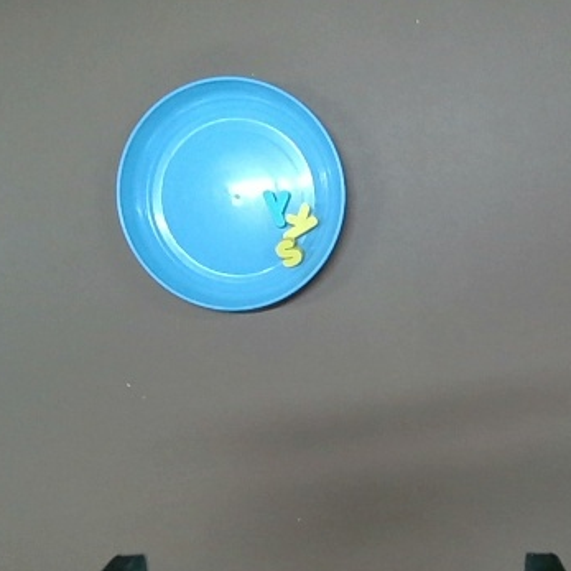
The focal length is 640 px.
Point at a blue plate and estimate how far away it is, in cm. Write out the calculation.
Position in the image: (226, 162)
Opposite edges: (231, 78), (231, 310)
Size in the image = 310 - 78 = 232 px
Actual size ≈ 19.9 cm
Depth = focal length * actual size / size in the image = 640 * 19.9 / 232 = 54.9 cm
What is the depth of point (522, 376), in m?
0.58
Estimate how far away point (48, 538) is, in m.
0.61
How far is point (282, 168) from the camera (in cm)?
56.0
